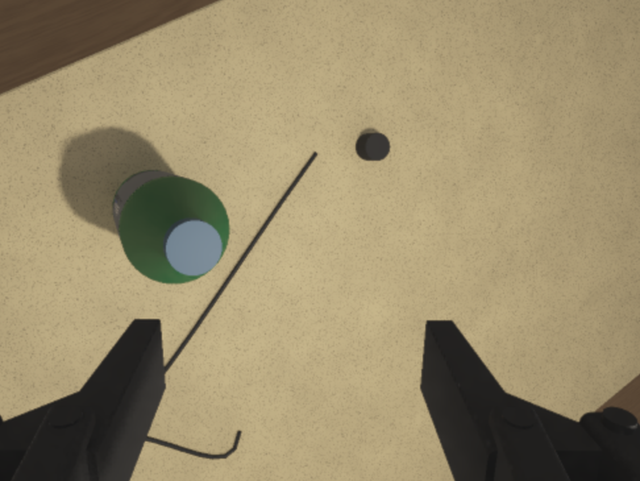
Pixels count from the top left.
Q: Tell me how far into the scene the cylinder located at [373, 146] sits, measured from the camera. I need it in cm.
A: Approx. 53.3 cm
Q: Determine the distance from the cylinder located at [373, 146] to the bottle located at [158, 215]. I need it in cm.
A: Approx. 27.6 cm
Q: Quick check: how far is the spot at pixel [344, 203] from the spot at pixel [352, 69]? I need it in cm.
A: Approx. 13.6 cm
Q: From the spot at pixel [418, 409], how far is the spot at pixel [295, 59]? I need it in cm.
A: Approx. 41.0 cm
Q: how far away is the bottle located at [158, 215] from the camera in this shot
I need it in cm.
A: Approx. 31.3 cm
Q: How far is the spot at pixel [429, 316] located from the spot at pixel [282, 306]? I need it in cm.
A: Approx. 18.0 cm
